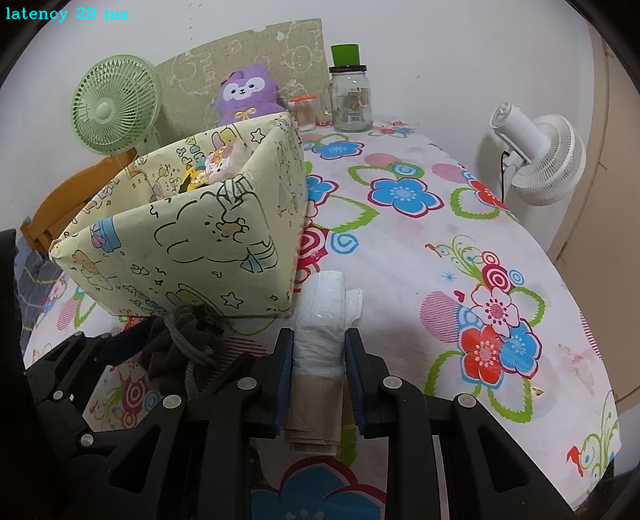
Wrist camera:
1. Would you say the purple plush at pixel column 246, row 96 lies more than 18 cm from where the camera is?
Yes
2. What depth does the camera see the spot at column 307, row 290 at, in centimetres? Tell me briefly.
Looks like 13.1 cm.
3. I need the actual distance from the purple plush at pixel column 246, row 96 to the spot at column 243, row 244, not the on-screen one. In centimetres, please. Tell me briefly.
My estimate is 44.3 cm.
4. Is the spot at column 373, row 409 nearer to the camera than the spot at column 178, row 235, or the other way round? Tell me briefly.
The closer one is the spot at column 373, row 409.
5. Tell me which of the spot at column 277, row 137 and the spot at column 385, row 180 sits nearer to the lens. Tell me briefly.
Should be the spot at column 277, row 137.
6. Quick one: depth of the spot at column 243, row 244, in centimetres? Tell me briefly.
About 10.9 cm.
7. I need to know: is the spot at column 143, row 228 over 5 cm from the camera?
Yes
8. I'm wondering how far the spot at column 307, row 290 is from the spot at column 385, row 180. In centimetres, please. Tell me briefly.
Around 19.9 cm.
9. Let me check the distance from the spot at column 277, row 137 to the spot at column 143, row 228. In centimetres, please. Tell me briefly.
The distance is about 9.5 cm.
